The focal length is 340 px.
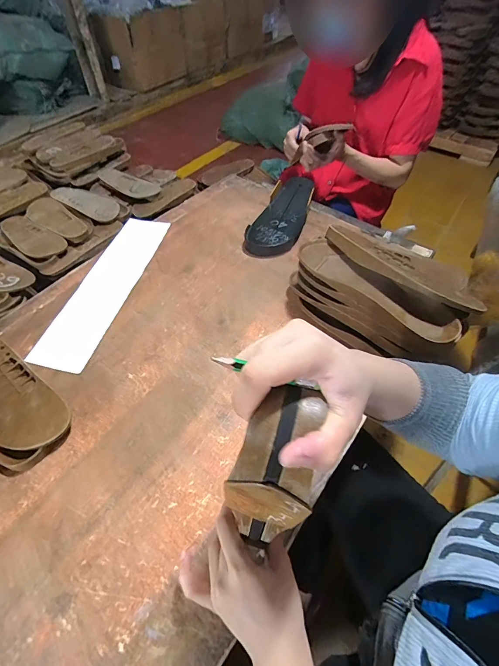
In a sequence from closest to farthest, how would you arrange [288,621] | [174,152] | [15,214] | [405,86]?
[288,621] → [405,86] → [15,214] → [174,152]

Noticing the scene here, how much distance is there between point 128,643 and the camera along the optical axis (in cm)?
34.5

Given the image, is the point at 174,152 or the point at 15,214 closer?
the point at 15,214

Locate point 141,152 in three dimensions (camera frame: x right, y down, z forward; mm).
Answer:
(-729, -1226, 2285)

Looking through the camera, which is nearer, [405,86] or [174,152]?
[405,86]

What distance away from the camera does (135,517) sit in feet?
1.358

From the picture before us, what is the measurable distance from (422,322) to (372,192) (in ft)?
2.358

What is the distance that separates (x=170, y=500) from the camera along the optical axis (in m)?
0.425

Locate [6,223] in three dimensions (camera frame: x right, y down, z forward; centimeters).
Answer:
(-70.4, -31.6, 97.6)

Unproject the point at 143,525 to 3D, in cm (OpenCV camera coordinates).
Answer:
(-12.9, 23.4, 40.9)

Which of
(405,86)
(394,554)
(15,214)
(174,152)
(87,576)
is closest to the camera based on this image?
(87,576)

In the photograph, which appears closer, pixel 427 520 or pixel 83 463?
pixel 83 463

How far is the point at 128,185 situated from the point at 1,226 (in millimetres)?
391

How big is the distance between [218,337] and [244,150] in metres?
1.999

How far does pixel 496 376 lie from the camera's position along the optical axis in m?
0.356

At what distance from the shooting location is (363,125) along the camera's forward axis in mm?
980

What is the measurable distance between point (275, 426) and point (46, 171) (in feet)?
4.451

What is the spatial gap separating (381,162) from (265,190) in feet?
1.215

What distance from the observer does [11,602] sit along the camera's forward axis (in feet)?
1.194

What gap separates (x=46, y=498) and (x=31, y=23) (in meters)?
2.650

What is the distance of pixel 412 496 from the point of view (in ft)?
1.927

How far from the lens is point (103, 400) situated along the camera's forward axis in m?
0.506

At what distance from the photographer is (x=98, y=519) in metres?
0.410
